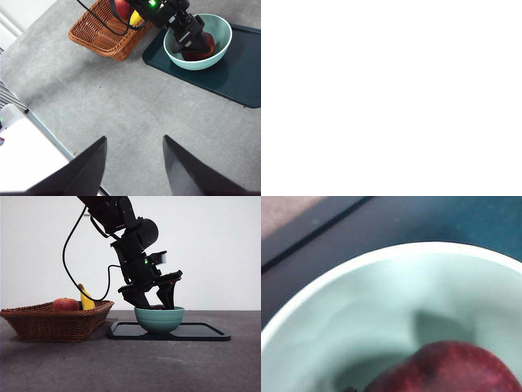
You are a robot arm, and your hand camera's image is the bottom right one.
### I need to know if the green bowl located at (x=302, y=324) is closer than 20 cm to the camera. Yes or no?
Yes.

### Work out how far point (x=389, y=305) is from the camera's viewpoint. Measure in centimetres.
Close to 14.6 cm.

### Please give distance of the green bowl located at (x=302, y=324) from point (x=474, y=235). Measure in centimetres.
Roughly 9.8 cm in a straight line.

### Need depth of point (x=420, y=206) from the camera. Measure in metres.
Roughly 0.180 m from the viewpoint.

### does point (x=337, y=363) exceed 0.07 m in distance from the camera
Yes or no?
Yes.

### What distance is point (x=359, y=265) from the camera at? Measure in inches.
Somewhere near 4.5 in.

